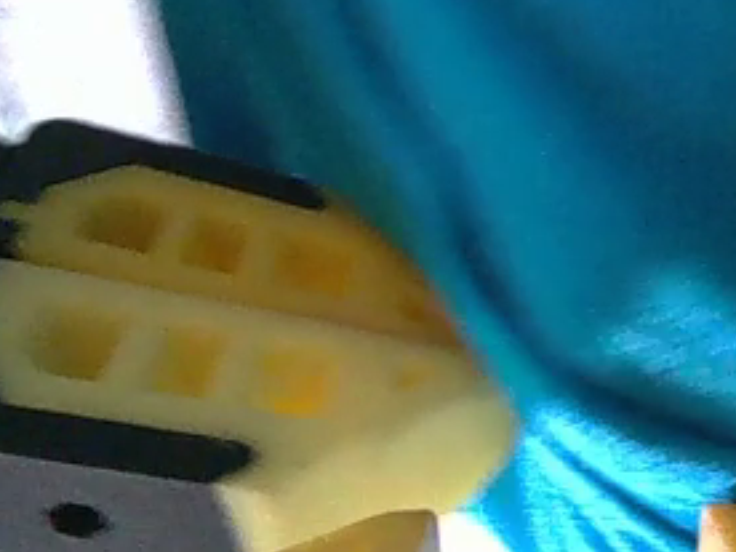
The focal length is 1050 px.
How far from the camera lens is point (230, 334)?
12.5 cm

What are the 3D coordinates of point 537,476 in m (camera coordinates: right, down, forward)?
(0.020, 0.024, 0.124)

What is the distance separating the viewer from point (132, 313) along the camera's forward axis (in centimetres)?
12.5

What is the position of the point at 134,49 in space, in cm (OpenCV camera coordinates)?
(-6.2, -6.1, 29.1)

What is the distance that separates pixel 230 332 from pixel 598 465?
0.045 meters

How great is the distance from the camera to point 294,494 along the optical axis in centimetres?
11.4

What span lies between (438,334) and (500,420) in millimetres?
13

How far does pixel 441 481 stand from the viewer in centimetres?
12.9

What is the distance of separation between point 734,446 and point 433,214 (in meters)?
0.047

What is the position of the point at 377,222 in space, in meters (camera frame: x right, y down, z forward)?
(0.001, -0.007, 0.141)

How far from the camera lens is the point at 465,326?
0.127 meters

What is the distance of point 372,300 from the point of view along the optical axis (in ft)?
0.441

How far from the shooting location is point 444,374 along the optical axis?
0.127 m

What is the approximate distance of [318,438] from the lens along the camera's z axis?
0.117 metres

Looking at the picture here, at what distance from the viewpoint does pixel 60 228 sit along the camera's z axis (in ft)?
0.433
